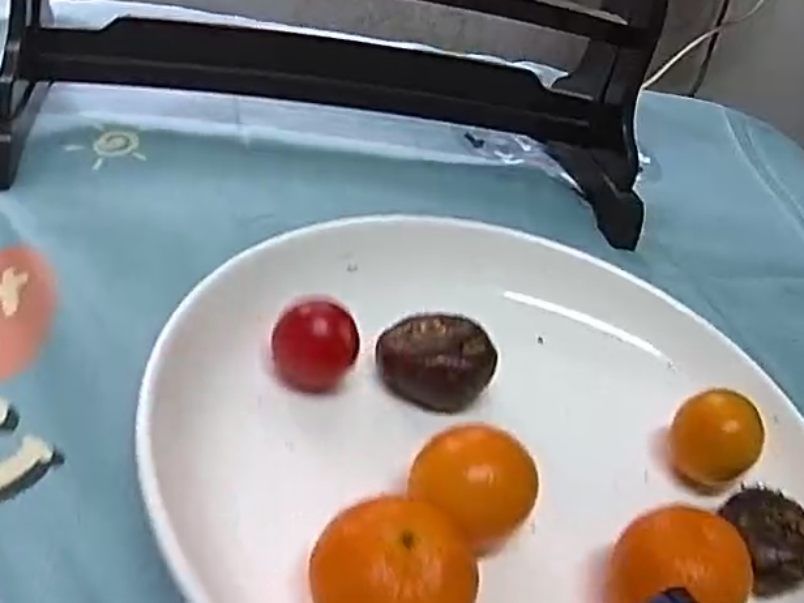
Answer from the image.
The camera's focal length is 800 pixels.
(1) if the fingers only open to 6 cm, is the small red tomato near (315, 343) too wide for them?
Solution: No
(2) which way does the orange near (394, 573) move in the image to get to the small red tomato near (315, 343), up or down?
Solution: Up
